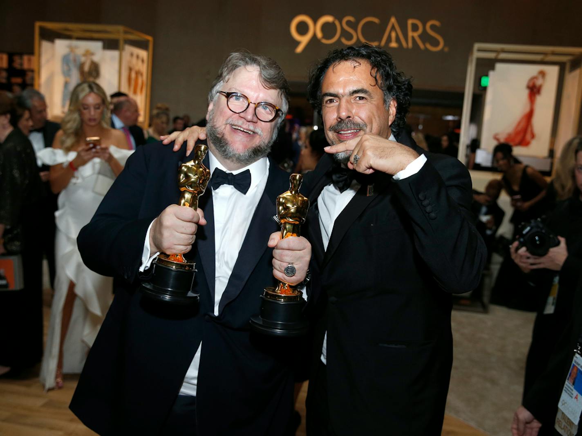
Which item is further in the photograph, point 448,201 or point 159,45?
point 159,45

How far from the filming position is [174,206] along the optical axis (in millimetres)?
1457

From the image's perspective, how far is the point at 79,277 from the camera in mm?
3621

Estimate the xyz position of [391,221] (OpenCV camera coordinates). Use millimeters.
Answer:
(328, 11, 1709)

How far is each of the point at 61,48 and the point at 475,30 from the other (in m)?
8.26

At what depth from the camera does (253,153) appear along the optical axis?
1907mm

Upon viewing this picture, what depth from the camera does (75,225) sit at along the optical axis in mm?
3701

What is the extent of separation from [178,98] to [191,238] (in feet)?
37.5

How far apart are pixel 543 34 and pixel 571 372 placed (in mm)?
11279

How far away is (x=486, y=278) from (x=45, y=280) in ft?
18.8

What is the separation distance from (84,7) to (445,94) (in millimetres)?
8620

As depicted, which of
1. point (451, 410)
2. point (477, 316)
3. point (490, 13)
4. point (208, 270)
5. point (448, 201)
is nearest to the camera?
point (448, 201)

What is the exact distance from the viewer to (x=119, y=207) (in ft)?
6.00

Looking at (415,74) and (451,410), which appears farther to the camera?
(415,74)

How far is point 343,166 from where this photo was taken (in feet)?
6.31

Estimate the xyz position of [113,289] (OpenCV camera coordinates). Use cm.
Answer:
(-199, 81, 588)

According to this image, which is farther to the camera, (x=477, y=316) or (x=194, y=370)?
(x=477, y=316)

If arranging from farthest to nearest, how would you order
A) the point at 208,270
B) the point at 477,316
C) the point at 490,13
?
1. the point at 490,13
2. the point at 477,316
3. the point at 208,270

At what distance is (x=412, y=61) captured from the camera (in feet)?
37.2

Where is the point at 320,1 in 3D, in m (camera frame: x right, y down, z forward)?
(0.65, -4.75, 11.49)

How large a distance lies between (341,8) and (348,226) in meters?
10.7

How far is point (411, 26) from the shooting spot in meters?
11.3

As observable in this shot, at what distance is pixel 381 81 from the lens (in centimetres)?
190
